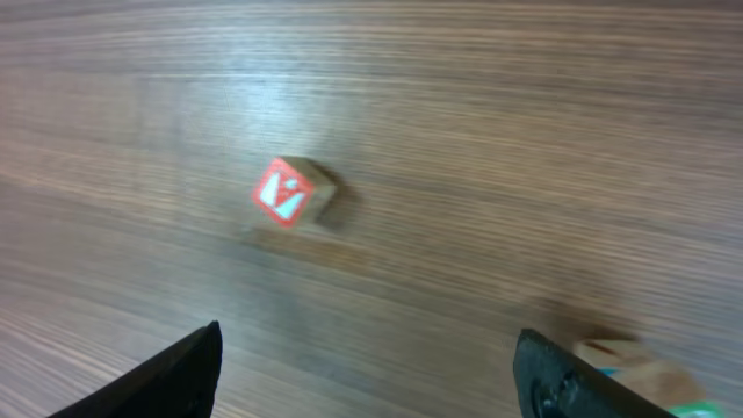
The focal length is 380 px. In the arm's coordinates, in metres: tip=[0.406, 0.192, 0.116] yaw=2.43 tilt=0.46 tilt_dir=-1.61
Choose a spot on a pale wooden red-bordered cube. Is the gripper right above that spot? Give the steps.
Pale wooden red-bordered cube: at (293, 193)
Spot straight below the gripper: (434, 254)
Gap right in the image: about -0.075 m
Gap up in the image: about 0.035 m
Image right, in the arm's axes = (cos(yaw), sin(yaw)) = (cos(2.43), sin(2.43)) = (-0.757, 0.653)
Image up, in the arm's axes = (-sin(yaw), cos(yaw)) = (-0.653, -0.757)
Move = gap right * image right + gap up * image up = -0.075 * (-0.757, 0.653) + 0.035 * (-0.653, -0.757) = (0.034, -0.075) m
Target = tip + move = (0.406, 0.192) + (0.034, -0.075) = (0.440, 0.117) m
Length of the move = sqrt(0.034^2 + (-0.075)^2) = 0.082 m
Lined up (within 0.02 m)? 0.082 >= 0.02, so no
